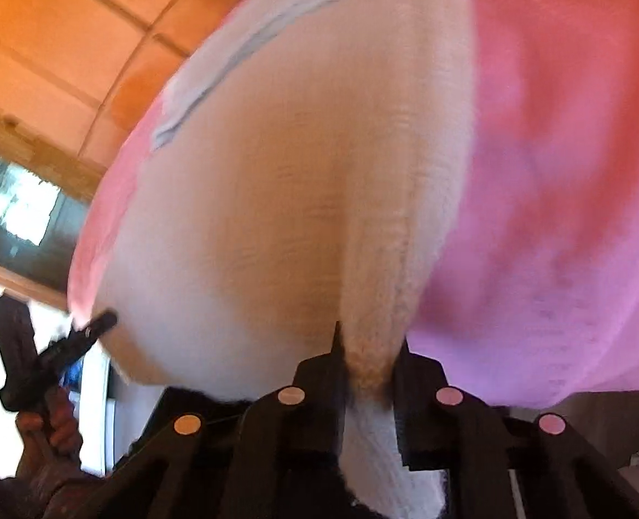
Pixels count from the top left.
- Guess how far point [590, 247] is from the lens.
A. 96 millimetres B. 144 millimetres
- A
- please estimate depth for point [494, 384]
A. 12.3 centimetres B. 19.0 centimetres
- A
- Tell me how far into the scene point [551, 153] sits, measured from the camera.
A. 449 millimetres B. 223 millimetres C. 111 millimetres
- C
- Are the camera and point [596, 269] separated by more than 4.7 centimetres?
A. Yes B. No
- A
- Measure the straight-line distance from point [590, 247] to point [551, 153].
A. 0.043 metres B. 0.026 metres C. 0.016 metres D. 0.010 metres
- A
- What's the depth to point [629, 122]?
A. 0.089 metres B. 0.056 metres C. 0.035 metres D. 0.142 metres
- A
